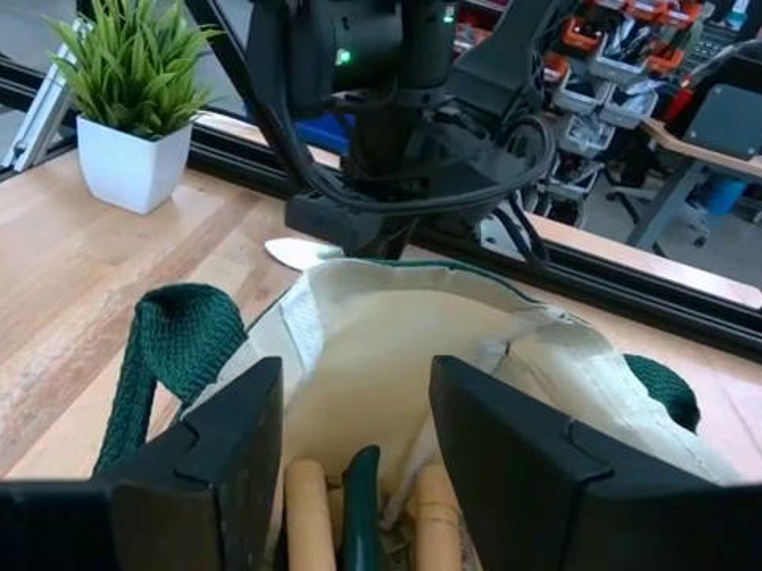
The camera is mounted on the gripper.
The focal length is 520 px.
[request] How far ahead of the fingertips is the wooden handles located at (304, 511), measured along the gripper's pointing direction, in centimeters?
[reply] 6.1 centimeters
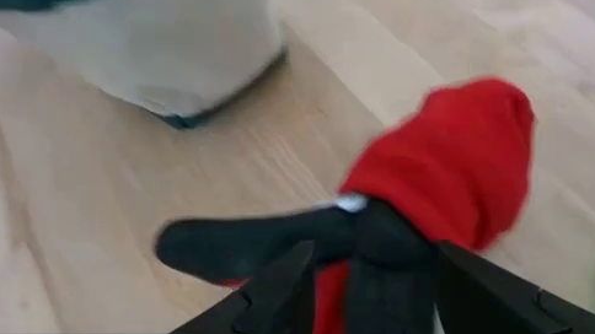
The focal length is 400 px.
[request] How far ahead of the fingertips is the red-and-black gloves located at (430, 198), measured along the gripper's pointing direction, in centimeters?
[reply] 3.0 centimeters
